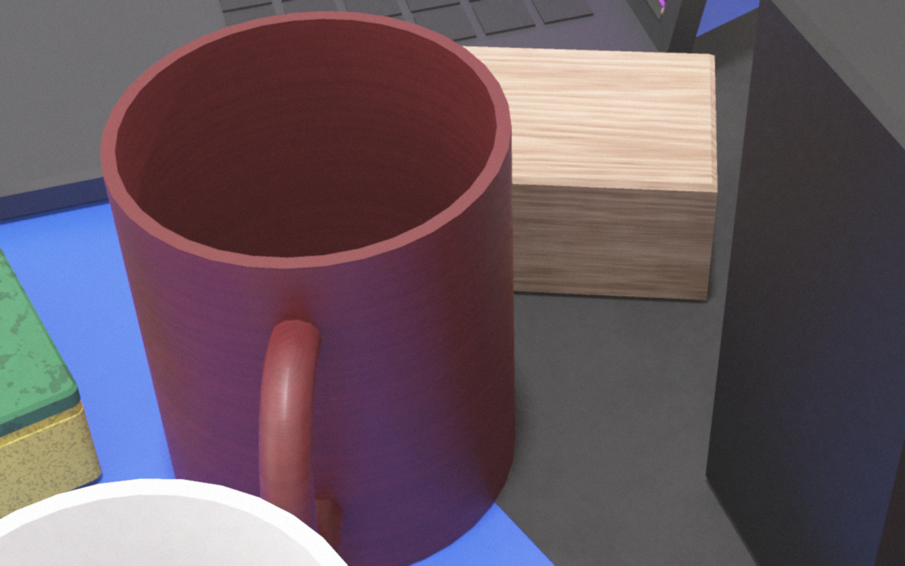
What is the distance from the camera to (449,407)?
0.345 m

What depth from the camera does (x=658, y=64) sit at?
44.0 centimetres

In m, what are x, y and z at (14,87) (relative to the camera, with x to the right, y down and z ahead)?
(-0.132, -0.059, 0.490)

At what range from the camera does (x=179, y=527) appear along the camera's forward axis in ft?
0.836

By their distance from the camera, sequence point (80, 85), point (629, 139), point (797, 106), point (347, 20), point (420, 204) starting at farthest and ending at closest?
point (80, 85) → point (629, 139) → point (420, 204) → point (347, 20) → point (797, 106)

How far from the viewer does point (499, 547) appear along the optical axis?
37.5cm

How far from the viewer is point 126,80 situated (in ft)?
1.610

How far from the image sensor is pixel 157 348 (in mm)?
341

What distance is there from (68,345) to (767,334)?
0.632ft

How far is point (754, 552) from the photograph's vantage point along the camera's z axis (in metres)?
0.367

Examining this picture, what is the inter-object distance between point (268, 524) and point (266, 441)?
0.169ft

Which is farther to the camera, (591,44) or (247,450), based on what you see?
(591,44)

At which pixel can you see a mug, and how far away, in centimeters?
(368, 320), 31.5 centimeters

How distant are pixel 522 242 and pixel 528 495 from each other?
71mm

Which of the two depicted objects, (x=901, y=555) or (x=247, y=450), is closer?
(x=901, y=555)

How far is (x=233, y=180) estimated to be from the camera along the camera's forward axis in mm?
384

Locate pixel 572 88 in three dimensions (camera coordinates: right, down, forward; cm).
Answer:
(3.2, -5.2, 43.3)

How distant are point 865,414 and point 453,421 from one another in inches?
3.64
